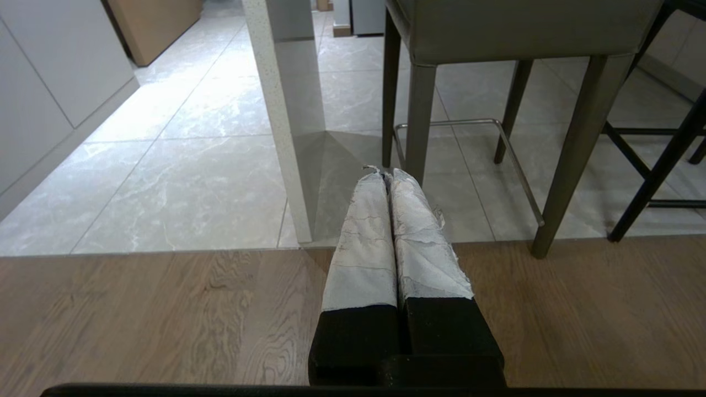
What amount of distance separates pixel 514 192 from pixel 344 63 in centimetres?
123.4

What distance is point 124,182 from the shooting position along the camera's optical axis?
1285 millimetres

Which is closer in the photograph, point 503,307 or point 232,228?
point 503,307

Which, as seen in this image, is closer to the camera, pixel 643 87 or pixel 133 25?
pixel 643 87

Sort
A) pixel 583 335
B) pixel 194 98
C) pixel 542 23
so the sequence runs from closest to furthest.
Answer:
pixel 542 23 < pixel 583 335 < pixel 194 98

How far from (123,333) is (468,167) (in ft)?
3.67

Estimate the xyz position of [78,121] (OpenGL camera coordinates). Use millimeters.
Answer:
(-1145, 348, -1485)

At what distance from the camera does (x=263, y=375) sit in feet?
2.52

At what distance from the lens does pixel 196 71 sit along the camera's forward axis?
2.01 metres

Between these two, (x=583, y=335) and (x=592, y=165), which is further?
(x=592, y=165)

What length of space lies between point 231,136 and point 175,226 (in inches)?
20.29

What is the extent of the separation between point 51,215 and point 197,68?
1197mm

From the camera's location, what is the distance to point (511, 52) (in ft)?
1.92

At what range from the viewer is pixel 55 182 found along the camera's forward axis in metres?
1.31

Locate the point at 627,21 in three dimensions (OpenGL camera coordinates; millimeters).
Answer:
(429, 286, -553)

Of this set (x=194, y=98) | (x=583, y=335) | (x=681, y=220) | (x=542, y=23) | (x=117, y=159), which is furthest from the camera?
(x=194, y=98)

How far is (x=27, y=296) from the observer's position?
3.104 feet

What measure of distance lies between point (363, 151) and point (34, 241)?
109.9 cm

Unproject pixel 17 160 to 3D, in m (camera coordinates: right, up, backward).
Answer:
(-1.158, 0.150, -1.231)

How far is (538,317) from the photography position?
0.83 m

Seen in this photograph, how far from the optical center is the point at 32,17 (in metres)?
1.31

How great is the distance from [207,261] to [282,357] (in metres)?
0.37

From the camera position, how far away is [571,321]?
0.82m
